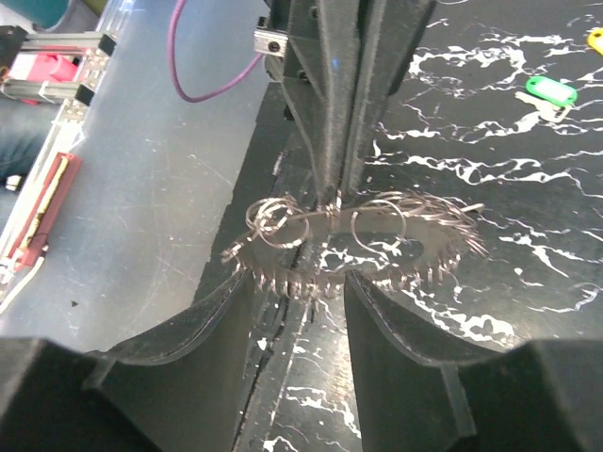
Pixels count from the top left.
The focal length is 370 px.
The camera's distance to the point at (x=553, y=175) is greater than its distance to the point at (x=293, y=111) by 18.8 cm.
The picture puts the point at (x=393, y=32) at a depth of 13.0 cm.
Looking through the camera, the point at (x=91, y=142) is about 65.5 cm away.
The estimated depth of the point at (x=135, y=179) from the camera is 58.5 cm.
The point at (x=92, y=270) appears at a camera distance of 56.7 cm.
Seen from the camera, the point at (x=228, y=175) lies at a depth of 51.5 cm.
